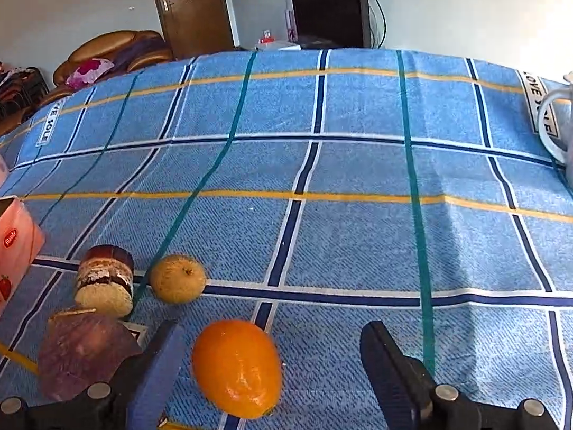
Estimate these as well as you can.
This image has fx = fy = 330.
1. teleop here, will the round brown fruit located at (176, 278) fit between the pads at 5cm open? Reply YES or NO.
YES
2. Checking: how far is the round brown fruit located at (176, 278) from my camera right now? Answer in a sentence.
The range from the camera to the round brown fruit located at (176, 278) is 15.6cm.
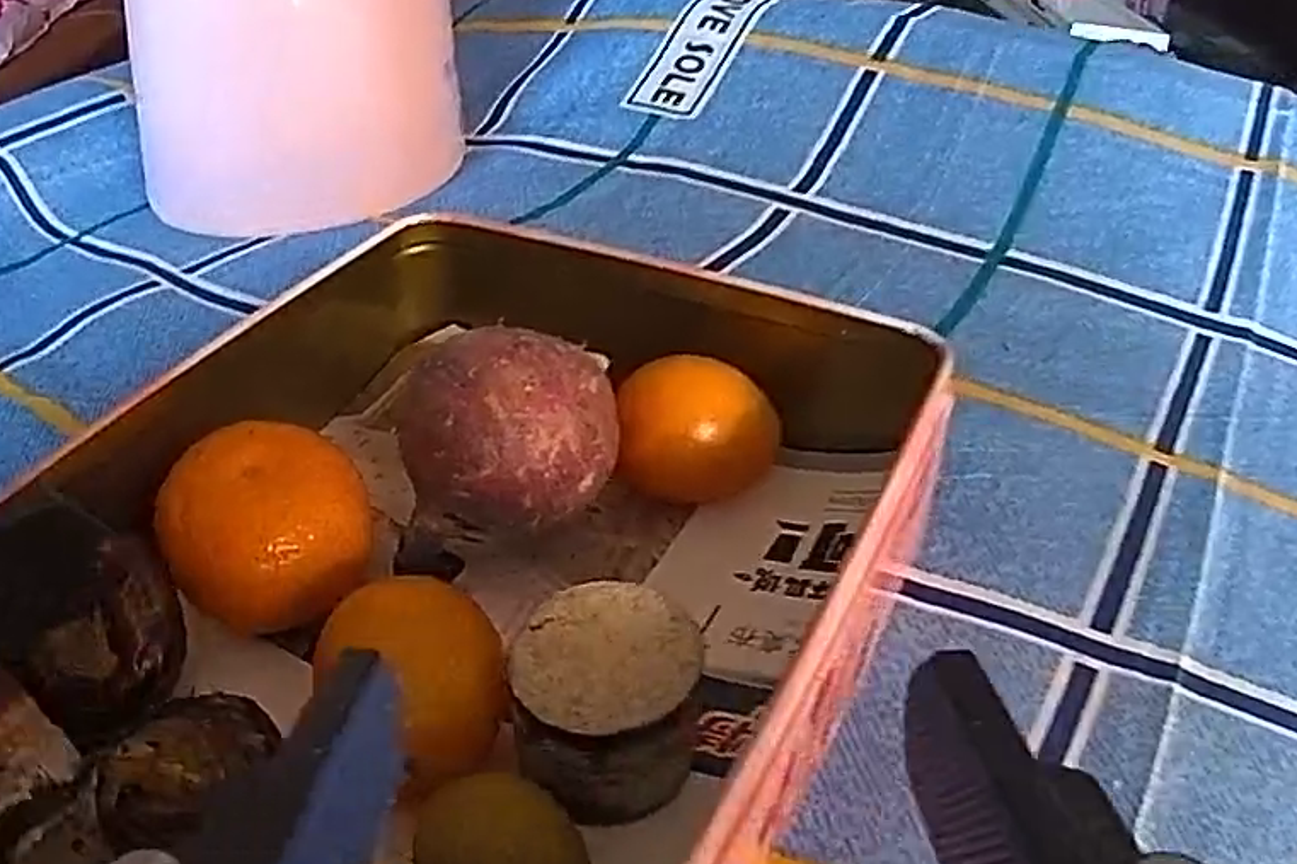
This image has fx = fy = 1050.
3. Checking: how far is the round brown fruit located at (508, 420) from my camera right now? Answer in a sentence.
The range from the camera to the round brown fruit located at (508, 420) is 20.5cm.
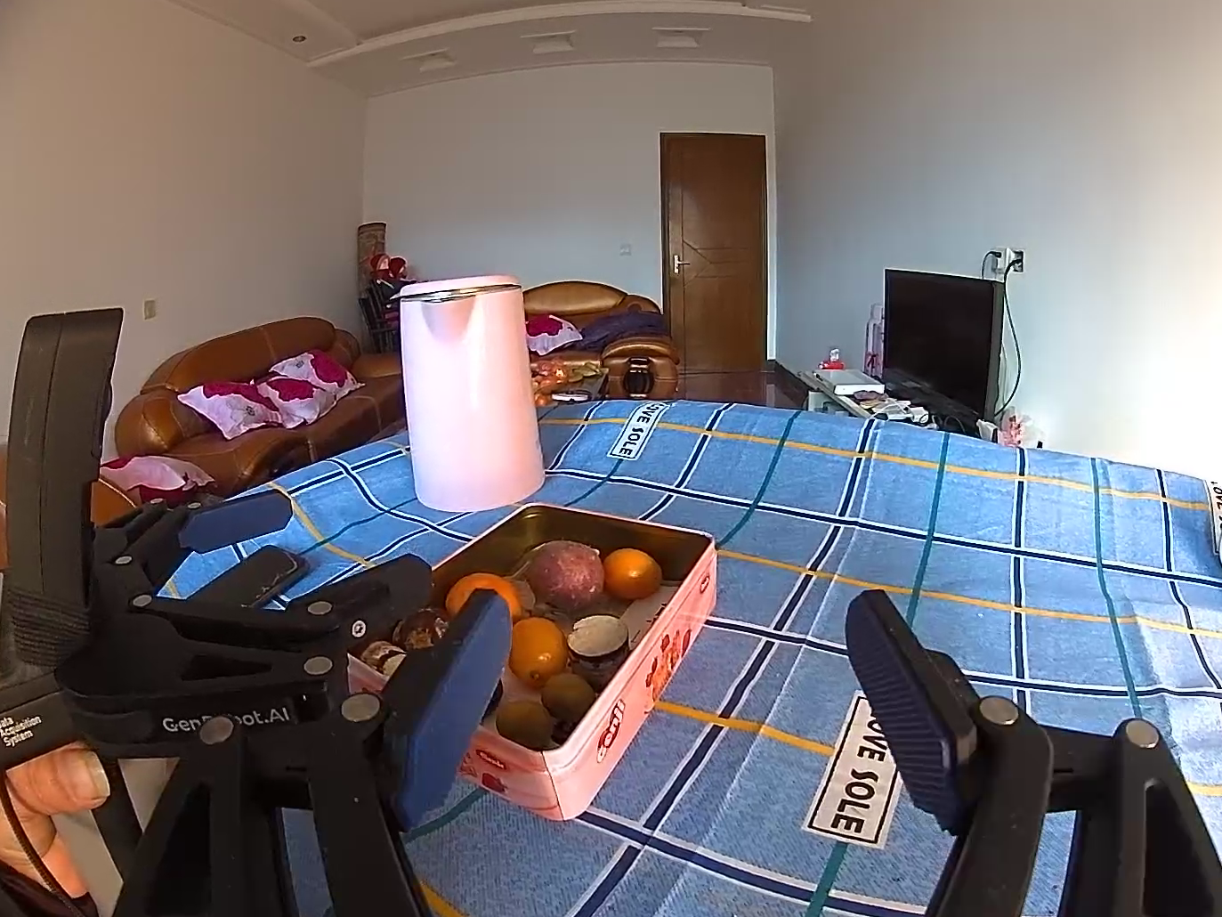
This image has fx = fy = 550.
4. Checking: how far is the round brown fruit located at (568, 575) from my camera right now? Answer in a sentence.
The range from the camera to the round brown fruit located at (568, 575) is 31.9cm.
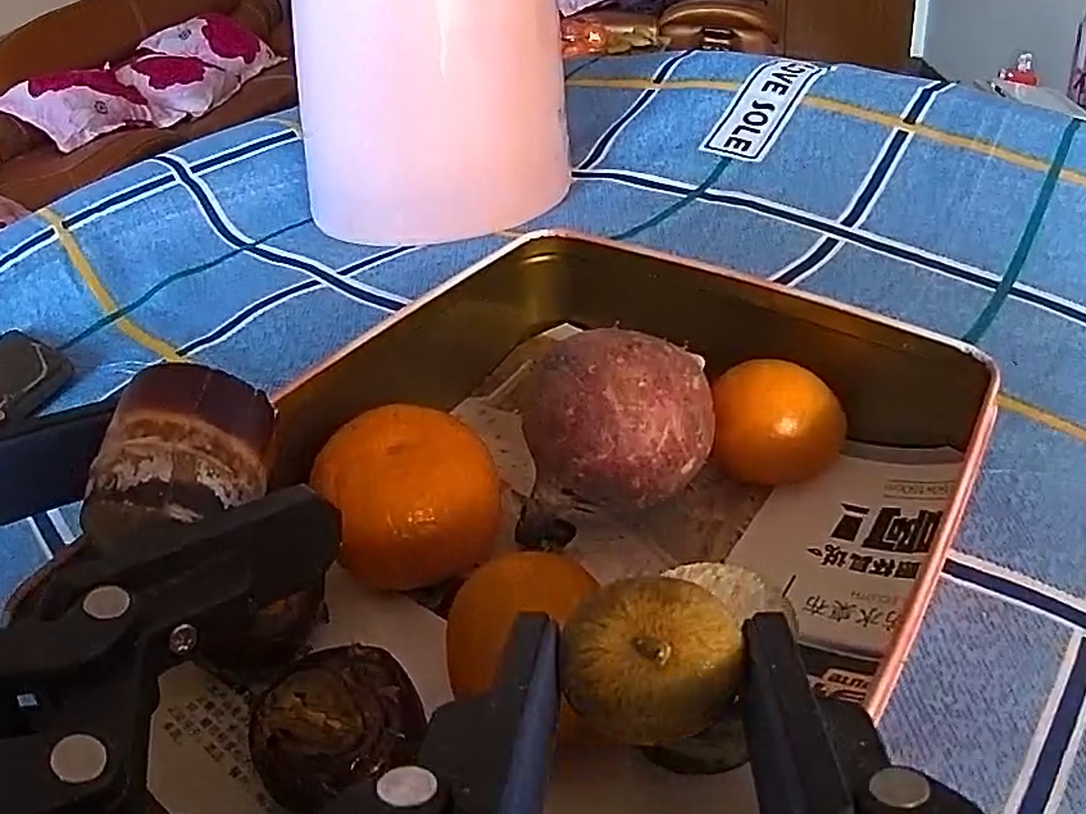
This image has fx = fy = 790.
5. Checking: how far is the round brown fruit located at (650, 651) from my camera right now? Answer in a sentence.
The range from the camera to the round brown fruit located at (650, 651) is 10.6cm.
